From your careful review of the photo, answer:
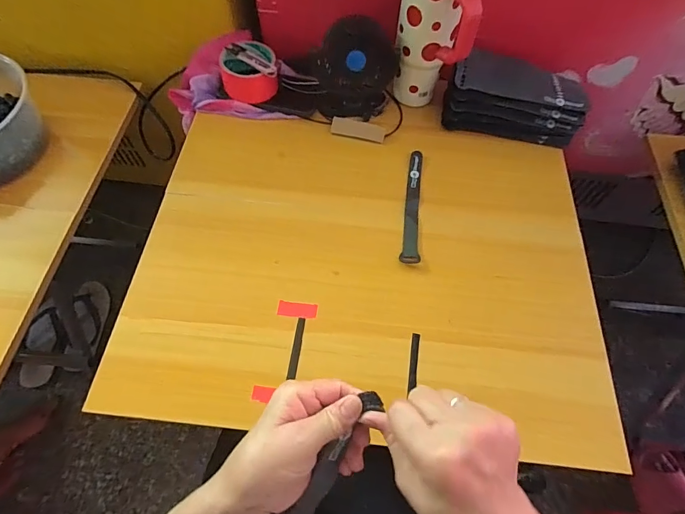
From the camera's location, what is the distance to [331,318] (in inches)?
18.94

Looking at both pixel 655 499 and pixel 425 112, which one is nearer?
pixel 425 112

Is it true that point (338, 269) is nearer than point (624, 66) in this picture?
Yes

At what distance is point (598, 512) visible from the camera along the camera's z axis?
0.87 metres

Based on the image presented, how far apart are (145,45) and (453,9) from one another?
0.63 metres

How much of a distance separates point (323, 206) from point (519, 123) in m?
0.33

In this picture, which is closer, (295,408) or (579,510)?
(295,408)

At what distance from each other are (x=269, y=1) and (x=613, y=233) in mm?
1112

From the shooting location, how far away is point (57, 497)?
868 mm

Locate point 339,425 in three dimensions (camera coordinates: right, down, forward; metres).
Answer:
(-0.002, 0.126, 0.288)

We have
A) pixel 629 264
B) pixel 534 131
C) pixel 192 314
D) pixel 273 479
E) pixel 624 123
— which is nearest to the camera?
pixel 273 479

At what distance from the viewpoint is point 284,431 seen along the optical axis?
0.27 metres

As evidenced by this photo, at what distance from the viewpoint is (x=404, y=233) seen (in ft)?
1.76

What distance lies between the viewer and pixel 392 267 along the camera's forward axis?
0.51 meters

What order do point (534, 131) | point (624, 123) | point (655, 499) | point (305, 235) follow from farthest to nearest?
point (655, 499), point (624, 123), point (534, 131), point (305, 235)

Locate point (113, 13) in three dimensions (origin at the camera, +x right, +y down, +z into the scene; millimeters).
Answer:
(-441, -469, 747)

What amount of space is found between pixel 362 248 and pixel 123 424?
0.79 meters

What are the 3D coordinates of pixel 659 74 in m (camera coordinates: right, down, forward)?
(0.514, -0.296, 0.628)

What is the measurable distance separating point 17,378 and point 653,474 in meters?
1.53

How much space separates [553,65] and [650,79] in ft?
0.50

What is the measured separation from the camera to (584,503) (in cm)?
87.7

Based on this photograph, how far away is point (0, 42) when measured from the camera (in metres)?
0.73

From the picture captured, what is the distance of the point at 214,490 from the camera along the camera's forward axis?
0.892 feet
